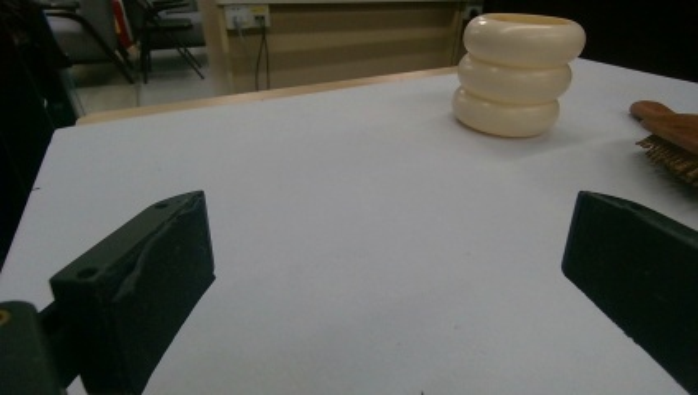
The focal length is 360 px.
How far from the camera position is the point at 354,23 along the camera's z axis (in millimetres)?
1605

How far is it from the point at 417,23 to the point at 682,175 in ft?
5.544

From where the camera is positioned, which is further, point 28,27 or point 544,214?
point 28,27

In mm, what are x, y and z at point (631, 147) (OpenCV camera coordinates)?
(267, -48, 335)

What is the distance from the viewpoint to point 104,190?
0.256 meters

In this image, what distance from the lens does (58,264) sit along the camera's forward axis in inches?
7.54

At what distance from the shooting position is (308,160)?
0.300 m

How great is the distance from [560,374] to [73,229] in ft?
0.890

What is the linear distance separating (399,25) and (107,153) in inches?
65.28

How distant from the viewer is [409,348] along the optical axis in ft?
0.504

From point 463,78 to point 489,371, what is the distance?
0.281m

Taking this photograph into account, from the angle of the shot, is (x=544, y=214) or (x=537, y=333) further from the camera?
(x=544, y=214)

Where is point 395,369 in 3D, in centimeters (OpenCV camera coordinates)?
(1.9, 7.0, 14.5)

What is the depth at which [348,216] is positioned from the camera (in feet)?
0.770

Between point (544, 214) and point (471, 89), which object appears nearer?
point (544, 214)

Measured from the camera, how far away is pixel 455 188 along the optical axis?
26.7 centimetres

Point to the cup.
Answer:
(517, 73)

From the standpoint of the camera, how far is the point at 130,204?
9.48 inches
